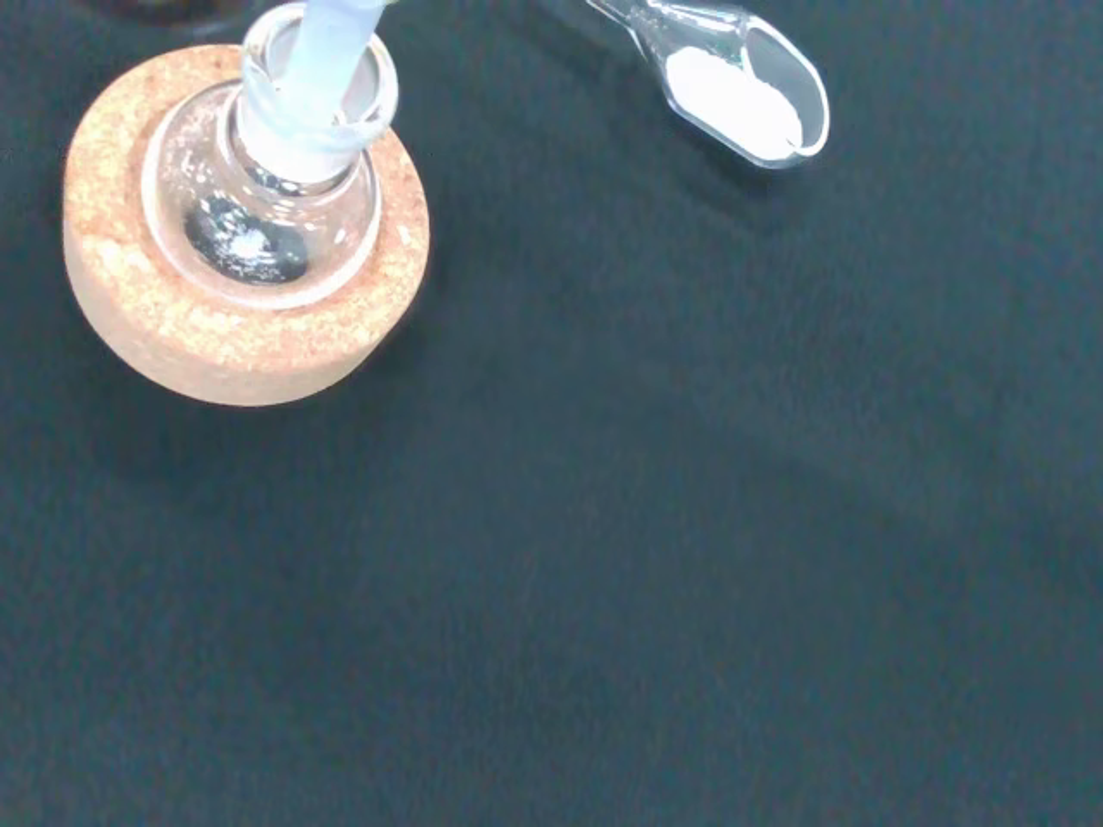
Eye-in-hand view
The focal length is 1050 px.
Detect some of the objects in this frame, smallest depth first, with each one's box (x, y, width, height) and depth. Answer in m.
cork ring stand: [64, 45, 365, 362], 0.220 m
round-bottom glass flask: [141, 3, 257, 307], 0.222 m
clear plastic scoop: [588, 0, 241, 169], 0.330 m
white powder: [665, 47, 138, 113], 0.335 m

